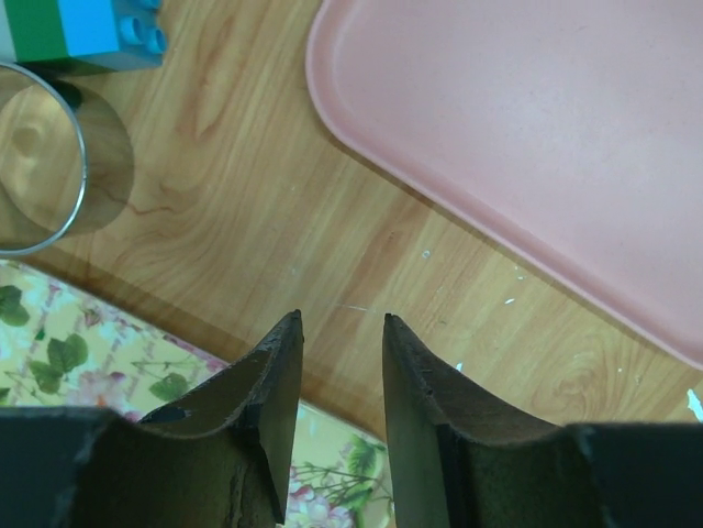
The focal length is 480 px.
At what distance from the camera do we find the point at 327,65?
18.2 centimetres

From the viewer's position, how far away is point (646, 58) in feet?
0.566

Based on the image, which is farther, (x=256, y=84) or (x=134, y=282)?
(x=134, y=282)

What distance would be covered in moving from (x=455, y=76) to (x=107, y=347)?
192 millimetres

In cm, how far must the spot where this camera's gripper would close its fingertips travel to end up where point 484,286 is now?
7.7

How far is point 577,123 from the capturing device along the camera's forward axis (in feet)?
0.589

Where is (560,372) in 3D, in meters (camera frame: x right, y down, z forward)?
(0.090, 0.046, 0.203)

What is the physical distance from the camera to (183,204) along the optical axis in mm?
203

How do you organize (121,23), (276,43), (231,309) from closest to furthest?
1. (121,23)
2. (276,43)
3. (231,309)

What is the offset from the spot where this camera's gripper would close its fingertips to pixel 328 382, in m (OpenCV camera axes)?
(-0.007, 0.035, 0.066)

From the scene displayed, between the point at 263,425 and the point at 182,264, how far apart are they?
0.154 m

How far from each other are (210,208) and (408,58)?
10.0 cm

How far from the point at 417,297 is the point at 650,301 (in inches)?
3.69

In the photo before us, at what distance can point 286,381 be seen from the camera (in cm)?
9.6

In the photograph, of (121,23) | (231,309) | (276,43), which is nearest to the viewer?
(121,23)

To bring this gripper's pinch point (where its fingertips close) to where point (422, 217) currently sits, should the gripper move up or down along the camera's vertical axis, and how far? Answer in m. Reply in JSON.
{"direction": "up", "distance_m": 0.038}

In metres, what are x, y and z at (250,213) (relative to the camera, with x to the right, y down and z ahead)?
(-0.043, -0.021, 0.201)

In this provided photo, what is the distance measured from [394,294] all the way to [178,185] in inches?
4.05

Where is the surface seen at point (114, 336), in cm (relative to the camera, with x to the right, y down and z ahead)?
(-10.9, 3.3, 21.6)

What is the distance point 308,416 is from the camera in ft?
0.710

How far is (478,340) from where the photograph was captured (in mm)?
204

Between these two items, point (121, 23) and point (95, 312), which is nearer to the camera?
point (121, 23)

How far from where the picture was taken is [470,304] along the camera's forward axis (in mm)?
200

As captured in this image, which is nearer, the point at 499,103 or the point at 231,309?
the point at 499,103

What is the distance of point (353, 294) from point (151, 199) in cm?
9.6

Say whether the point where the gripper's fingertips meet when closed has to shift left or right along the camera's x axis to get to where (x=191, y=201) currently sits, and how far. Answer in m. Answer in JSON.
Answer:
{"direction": "left", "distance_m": 0.065}

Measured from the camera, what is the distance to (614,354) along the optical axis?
199 mm
